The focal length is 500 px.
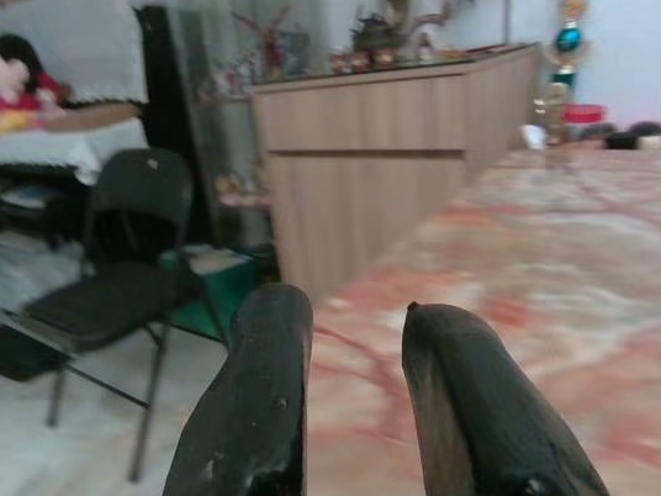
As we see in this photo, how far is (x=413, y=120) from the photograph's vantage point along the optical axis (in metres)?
1.074

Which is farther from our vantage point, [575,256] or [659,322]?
[575,256]

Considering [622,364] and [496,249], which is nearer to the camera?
[622,364]

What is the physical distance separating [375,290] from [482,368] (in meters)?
0.415

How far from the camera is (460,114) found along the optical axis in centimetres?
101.0

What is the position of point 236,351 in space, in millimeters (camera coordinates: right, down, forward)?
(-15, 16, 78)

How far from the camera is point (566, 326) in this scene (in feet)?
1.322

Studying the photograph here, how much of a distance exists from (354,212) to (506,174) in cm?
47.6

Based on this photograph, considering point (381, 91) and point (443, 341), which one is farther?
point (381, 91)

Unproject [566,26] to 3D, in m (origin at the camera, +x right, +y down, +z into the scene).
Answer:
(0.614, -0.577, 1.322)

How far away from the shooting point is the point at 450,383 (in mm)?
73

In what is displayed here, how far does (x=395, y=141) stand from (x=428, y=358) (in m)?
1.074

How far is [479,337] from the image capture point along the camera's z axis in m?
0.081

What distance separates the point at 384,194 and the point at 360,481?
95.5 centimetres

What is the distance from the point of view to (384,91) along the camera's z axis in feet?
3.557

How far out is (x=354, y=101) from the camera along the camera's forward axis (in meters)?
1.134

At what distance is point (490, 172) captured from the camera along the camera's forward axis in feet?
2.809

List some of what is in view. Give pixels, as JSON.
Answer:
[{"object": "black chair", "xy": [122, 262]}]
